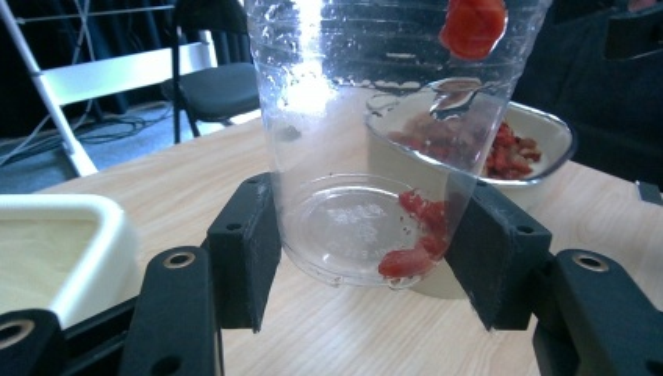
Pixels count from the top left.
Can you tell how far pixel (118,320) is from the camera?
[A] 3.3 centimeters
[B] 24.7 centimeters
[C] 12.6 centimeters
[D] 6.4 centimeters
[D]
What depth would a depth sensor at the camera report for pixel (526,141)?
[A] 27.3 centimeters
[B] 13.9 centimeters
[A]
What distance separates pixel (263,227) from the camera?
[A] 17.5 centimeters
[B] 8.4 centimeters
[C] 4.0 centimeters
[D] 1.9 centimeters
[B]
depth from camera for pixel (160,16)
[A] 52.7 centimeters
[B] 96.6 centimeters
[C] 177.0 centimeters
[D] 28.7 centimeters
[C]
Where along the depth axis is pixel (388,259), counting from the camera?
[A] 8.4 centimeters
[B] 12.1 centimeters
[A]
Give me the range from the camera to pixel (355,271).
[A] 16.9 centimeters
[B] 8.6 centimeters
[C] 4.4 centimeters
[B]
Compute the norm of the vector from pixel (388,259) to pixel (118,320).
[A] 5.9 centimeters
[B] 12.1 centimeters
[A]
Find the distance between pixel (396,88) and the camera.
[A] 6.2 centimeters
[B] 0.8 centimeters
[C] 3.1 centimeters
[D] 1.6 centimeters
[A]
